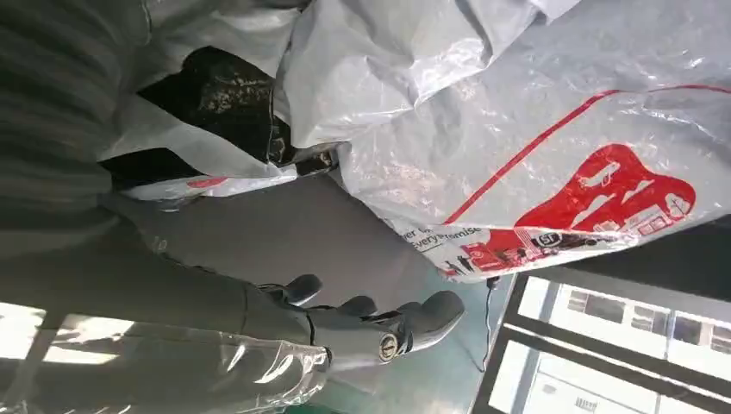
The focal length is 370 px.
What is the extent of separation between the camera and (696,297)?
0.720 feet

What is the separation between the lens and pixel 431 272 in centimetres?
36.9

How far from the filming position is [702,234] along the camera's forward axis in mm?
230

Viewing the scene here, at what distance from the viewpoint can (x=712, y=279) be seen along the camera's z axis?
0.715ft

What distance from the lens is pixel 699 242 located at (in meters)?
0.23

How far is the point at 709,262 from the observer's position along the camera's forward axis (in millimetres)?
223

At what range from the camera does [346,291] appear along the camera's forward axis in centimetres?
27.9
